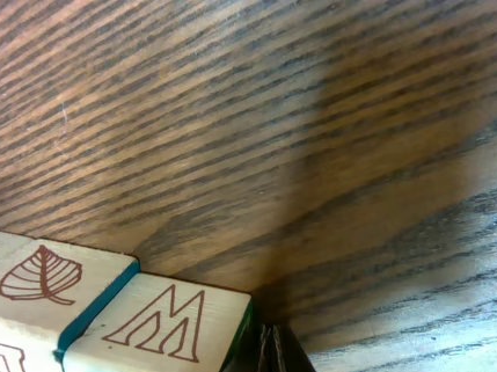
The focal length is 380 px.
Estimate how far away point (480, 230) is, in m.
0.073
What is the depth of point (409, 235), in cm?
7.7
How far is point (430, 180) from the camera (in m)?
0.071
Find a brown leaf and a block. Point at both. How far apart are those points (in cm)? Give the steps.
Brown leaf: at (48, 272), depth ~ 8.7 cm
Block: at (148, 355), depth ~ 7.2 cm
Gap in the image plane ~ 3.1 cm
Depth gap = 8.7 - 7.2 = 1.5 cm
Straight-line distance = sqrt(gap in the image plane**2 + depth gap**2) = sqrt(3.1**2 + 1.5**2) = 3.4 cm
